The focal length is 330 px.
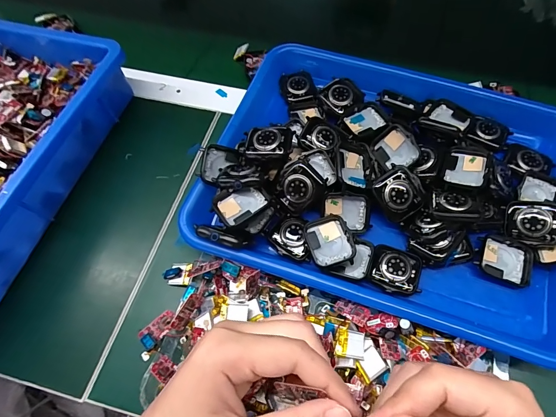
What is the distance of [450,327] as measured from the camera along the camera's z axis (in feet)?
0.79

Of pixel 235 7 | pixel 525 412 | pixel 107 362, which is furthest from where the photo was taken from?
pixel 235 7

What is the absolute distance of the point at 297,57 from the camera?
358 millimetres

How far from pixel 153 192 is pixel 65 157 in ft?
0.41

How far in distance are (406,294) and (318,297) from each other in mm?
71

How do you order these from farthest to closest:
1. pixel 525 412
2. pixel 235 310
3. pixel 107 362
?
1. pixel 107 362
2. pixel 235 310
3. pixel 525 412

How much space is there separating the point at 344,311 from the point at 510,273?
0.14m

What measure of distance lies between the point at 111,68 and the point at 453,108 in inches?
13.54

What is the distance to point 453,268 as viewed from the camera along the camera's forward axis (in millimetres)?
263

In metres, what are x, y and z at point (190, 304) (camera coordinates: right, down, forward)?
(-0.065, 0.073, 0.258)

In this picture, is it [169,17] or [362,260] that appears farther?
[169,17]

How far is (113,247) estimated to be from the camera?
0.41 m

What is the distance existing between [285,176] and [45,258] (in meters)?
0.25

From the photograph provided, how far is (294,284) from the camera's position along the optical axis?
27.1 cm

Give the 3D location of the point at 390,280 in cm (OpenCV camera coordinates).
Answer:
(9.1, 5.8, 25.4)

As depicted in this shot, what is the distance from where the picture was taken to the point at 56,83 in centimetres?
36.2

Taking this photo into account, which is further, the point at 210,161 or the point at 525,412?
the point at 210,161

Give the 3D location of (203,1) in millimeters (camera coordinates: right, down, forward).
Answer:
(-299, -862, 1402)

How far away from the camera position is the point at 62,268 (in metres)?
0.36

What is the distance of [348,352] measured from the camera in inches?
8.80

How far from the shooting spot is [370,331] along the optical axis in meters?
0.23

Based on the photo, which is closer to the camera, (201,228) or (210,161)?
(201,228)

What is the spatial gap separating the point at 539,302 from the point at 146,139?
17.28 inches
